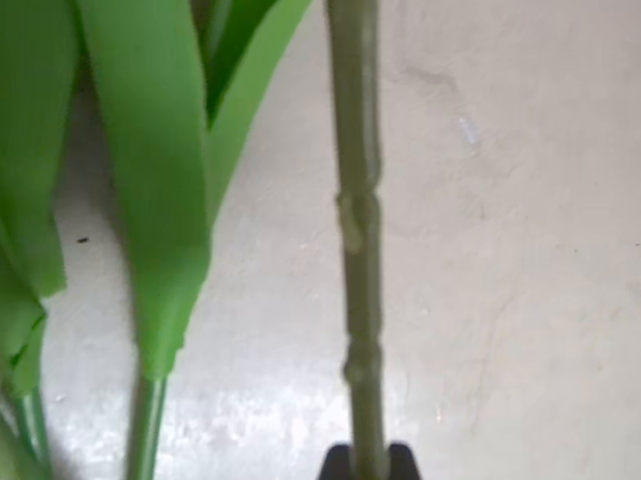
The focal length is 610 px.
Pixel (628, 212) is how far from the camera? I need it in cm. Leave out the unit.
19.5
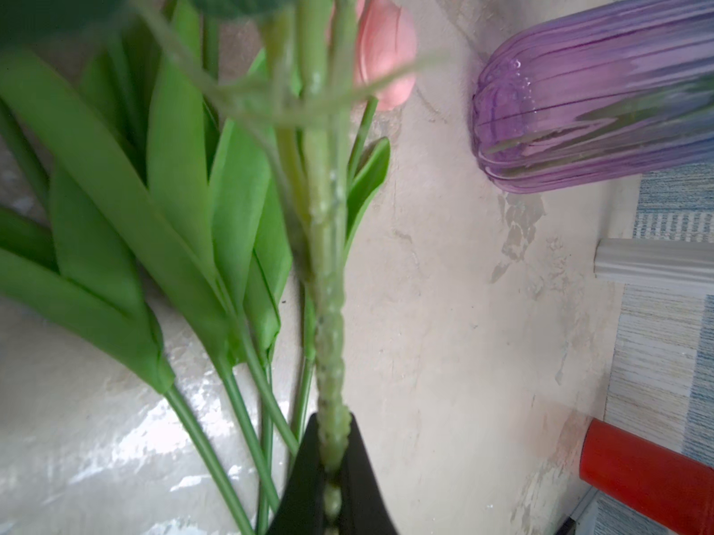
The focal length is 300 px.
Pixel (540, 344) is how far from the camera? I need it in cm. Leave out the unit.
36.4
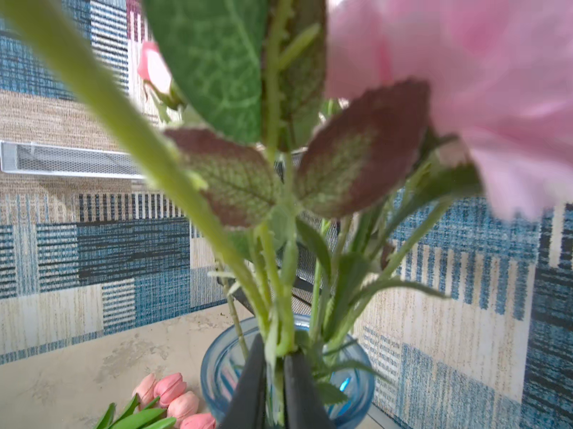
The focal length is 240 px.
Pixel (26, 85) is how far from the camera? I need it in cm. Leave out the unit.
47.1
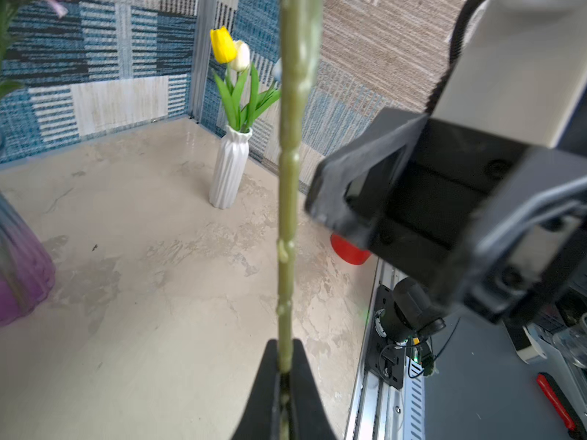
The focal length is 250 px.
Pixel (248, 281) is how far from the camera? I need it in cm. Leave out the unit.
47.1
